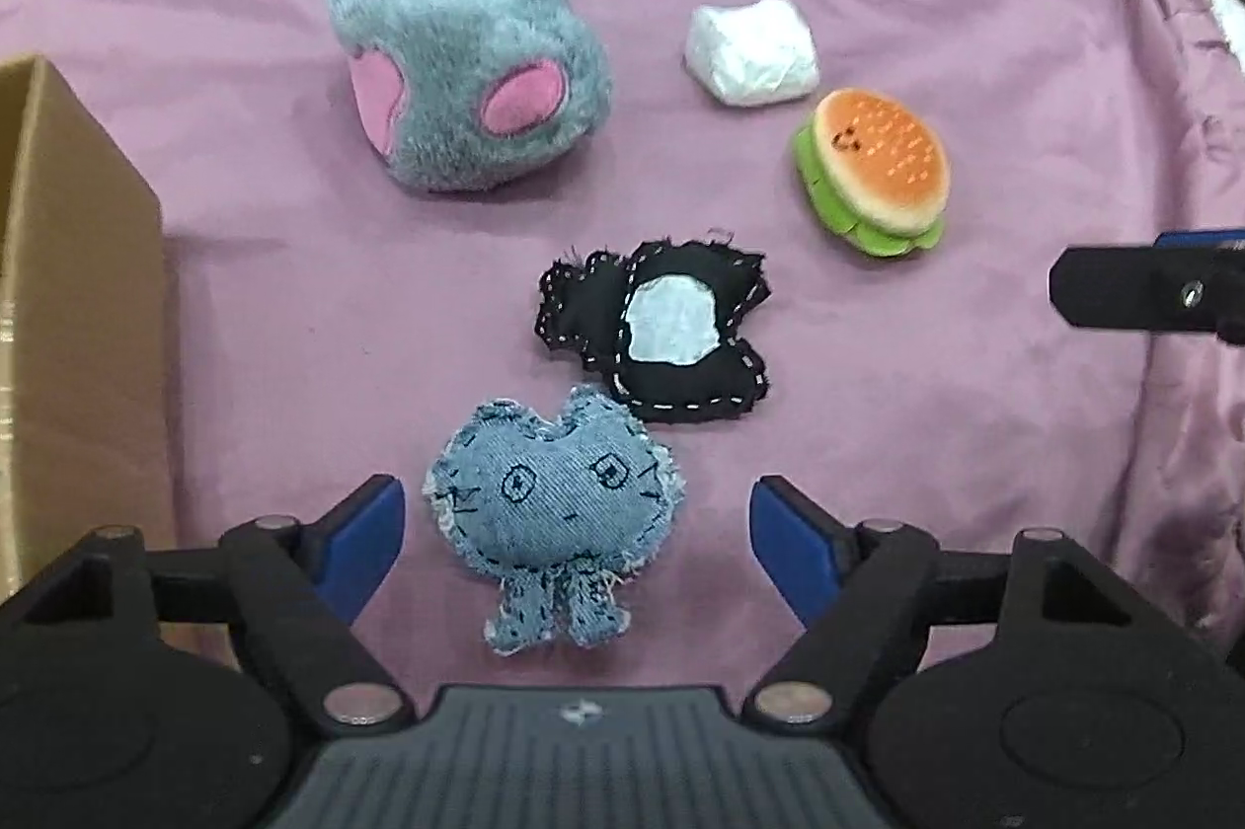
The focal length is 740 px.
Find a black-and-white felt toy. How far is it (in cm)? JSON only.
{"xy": [664, 331], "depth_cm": 20.7}
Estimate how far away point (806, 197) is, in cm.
24.7
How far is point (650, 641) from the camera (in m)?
0.18
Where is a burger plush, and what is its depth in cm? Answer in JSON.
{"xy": [878, 168], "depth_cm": 22.0}
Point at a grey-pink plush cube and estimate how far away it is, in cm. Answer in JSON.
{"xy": [473, 86], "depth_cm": 19.3}
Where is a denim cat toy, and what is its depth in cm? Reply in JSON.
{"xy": [553, 492], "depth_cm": 18.2}
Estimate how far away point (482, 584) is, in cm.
18.8
